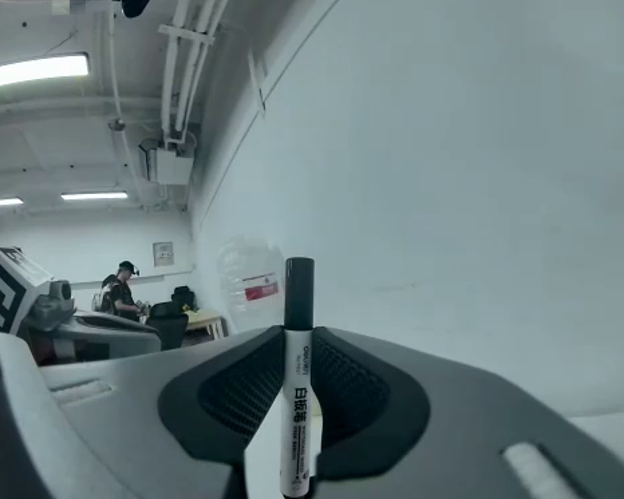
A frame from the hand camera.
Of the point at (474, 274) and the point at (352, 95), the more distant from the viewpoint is the point at (352, 95).
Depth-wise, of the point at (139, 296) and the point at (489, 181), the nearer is the point at (489, 181).
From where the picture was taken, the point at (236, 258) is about 86.6 cm away.
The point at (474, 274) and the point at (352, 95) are 58.9 cm apart.
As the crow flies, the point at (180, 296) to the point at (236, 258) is 382.4 cm.
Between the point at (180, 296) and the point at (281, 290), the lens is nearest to the point at (281, 290).
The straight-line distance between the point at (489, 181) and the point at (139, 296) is 494.4 cm.
